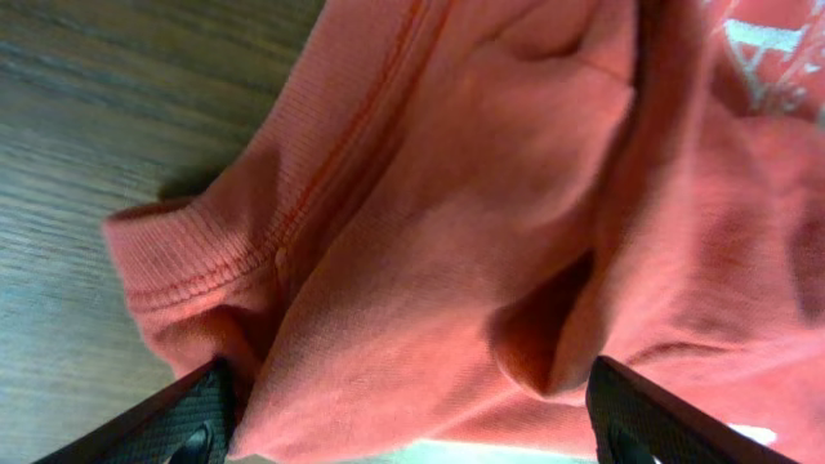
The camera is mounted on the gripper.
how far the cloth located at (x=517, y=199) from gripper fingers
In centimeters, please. I estimate 5.0cm.
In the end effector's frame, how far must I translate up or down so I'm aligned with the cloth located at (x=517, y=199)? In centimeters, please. It's 3.4cm up.
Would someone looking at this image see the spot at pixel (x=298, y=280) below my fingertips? No.
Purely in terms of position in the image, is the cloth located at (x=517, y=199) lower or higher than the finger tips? In the image, the cloth located at (x=517, y=199) appears higher than the finger tips.
